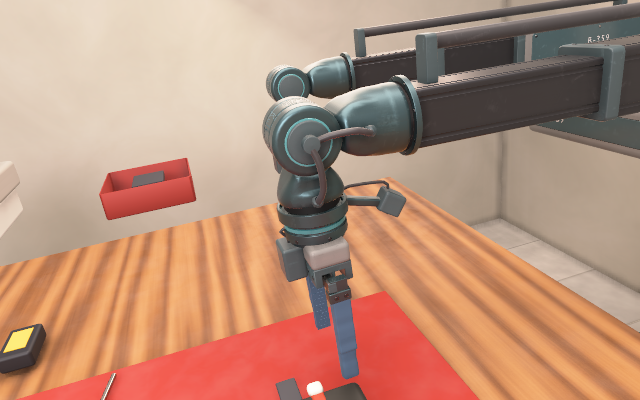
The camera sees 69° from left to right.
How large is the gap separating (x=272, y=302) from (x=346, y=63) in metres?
0.400

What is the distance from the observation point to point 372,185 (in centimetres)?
115.7

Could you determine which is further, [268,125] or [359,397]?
[359,397]

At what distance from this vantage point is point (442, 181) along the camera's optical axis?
2343mm

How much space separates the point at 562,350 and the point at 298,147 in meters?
0.420

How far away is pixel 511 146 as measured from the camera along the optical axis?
2.318m

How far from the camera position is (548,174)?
2.118 metres

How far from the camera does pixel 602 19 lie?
0.462 m

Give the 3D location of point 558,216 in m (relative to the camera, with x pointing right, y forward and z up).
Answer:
(1.094, 2.117, -0.076)

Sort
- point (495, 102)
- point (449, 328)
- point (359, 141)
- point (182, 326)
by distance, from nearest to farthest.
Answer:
point (359, 141) < point (495, 102) < point (449, 328) < point (182, 326)

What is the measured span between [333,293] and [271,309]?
12.08 inches

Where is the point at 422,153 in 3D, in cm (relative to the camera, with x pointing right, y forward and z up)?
(50.1, 225.4, 22.7)

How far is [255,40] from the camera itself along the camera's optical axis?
185.1 cm

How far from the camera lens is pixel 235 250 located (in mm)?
916

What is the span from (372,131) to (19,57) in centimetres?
171.0

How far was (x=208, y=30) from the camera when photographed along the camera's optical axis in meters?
1.786

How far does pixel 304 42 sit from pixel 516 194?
1.319 meters

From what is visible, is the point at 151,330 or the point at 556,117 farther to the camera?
the point at 151,330

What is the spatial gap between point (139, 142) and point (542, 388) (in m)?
1.702

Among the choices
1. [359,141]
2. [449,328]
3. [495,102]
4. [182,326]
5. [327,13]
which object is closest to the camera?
[359,141]

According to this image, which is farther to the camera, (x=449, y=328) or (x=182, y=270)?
(x=182, y=270)

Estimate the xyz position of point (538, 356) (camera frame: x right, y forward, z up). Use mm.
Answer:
(263, 555, -188)

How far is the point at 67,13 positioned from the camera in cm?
163.0
